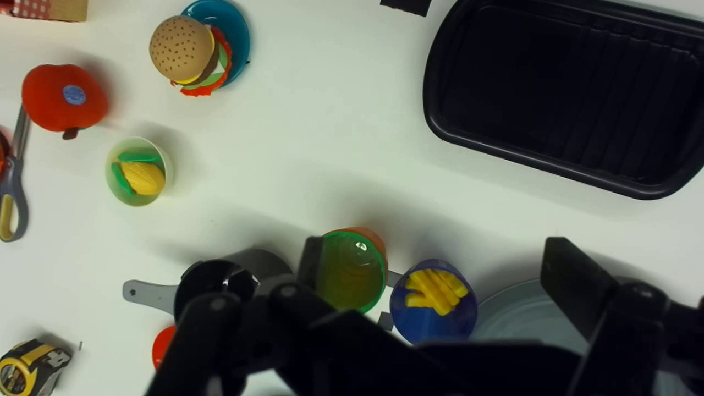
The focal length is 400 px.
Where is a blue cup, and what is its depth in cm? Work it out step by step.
Pixel: (421, 325)
Edge pixels: (390, 304), (476, 297)
Size in pixels = sqrt((476 - 390)**2 + (304 - 297)**2) = 86 px
Physical size ~ 8.4 cm
Depth = focal length * physical size / size in pixels = 400 * 8.4 / 86 = 39.1 cm
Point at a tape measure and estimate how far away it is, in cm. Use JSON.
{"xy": [33, 364], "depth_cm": 52.1}
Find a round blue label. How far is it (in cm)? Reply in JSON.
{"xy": [74, 95], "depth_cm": 44.7}
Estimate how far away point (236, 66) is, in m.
0.443
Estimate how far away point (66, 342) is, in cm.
56.4
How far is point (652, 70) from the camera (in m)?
0.358
